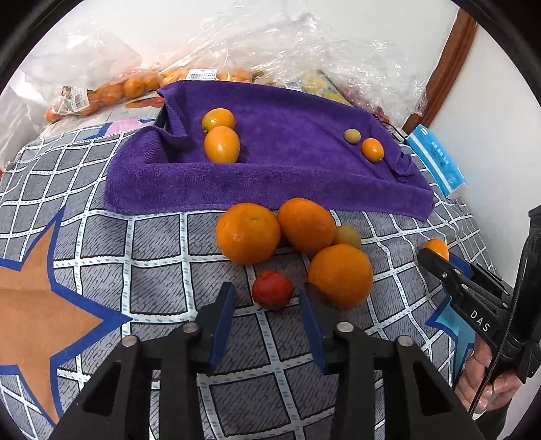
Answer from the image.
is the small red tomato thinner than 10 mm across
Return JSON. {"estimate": false}
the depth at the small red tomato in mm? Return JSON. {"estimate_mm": 113}
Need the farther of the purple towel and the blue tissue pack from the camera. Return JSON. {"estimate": "blue tissue pack"}
